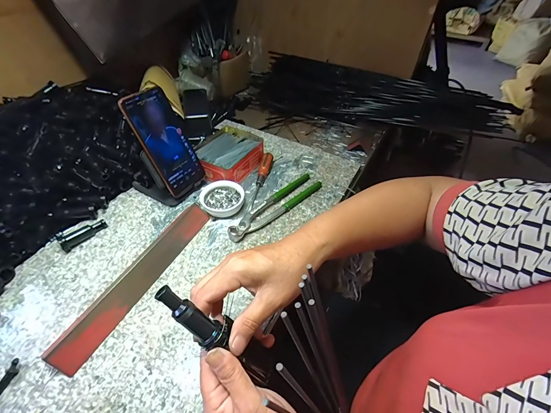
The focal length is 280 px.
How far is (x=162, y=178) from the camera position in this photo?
18.16 inches

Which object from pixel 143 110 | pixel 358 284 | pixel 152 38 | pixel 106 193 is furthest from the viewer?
pixel 358 284

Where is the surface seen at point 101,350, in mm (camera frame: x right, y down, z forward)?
(-205, 169, 330)

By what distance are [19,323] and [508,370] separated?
20.24 inches

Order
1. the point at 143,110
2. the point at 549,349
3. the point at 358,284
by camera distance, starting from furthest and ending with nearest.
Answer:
the point at 358,284 → the point at 143,110 → the point at 549,349

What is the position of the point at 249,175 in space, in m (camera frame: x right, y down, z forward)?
(-0.051, -0.061, 0.557)

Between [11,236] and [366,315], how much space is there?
580 millimetres

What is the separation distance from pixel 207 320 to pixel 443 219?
0.269 metres

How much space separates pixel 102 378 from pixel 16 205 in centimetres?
30.0

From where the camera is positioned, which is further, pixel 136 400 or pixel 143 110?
pixel 143 110

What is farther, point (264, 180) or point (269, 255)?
point (264, 180)

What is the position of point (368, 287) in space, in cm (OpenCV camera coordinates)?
(33.7, 29.2, 101.0)

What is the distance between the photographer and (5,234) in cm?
38.6

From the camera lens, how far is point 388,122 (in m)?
0.695

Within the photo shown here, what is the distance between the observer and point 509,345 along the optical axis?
8.21 inches

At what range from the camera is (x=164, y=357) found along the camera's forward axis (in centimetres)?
32.5

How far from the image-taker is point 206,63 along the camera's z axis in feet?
2.415

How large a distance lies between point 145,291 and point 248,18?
902mm

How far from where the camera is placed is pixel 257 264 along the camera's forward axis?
25.0 centimetres

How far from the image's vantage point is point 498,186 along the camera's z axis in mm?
296

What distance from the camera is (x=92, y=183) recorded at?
480 mm

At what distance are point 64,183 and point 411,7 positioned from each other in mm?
848
